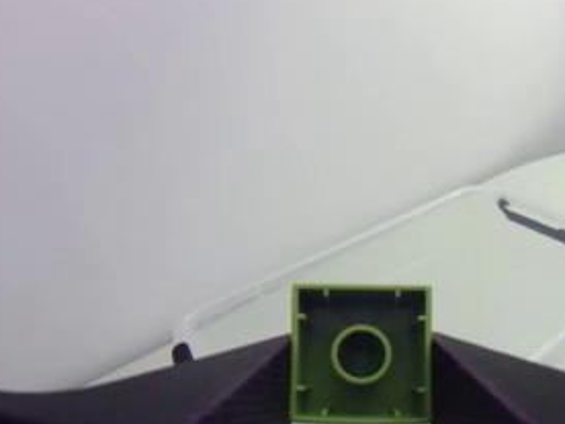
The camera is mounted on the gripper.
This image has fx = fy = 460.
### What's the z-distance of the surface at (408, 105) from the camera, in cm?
Approximately 69 cm.

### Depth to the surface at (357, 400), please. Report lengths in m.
Approximately 0.10 m.

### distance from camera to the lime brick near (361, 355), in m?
Approximately 0.10 m.

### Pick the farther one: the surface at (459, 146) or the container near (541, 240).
The surface at (459, 146).

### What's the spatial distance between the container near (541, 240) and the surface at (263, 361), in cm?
Approximately 32 cm.

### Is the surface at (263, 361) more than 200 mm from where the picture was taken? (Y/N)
N.

